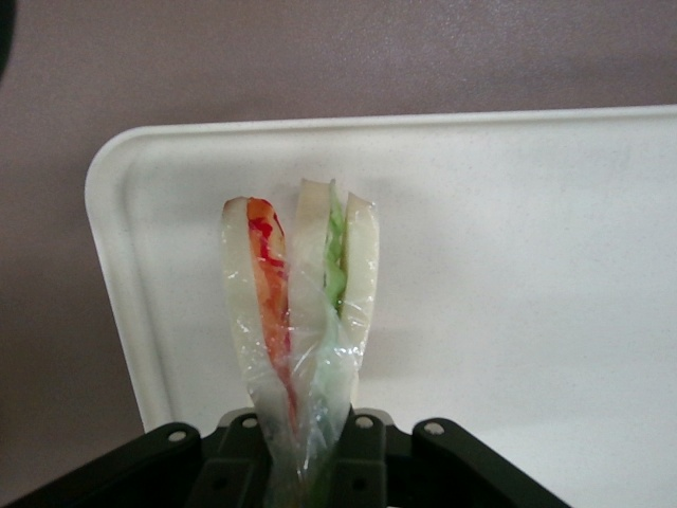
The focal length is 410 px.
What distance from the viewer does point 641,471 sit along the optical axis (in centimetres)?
23.4

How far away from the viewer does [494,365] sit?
0.693 feet

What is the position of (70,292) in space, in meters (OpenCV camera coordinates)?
(-0.135, 0.016, 0.203)

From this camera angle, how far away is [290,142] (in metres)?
0.175

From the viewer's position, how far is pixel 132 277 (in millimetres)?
195

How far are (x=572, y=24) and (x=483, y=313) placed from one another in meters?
0.127

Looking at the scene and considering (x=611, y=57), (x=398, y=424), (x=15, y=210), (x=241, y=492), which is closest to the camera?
(x=241, y=492)

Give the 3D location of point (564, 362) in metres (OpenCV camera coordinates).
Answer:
(0.115, 0.053, 0.210)

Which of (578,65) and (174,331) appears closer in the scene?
(578,65)

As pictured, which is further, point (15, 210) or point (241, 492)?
point (15, 210)

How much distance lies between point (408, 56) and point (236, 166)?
85mm

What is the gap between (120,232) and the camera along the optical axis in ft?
0.615

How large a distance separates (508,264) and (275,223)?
0.369 feet

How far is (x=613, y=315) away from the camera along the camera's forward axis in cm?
20.1

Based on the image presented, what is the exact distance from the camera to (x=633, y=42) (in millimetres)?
160

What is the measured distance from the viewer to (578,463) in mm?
233

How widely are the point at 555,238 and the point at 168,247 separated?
179 millimetres
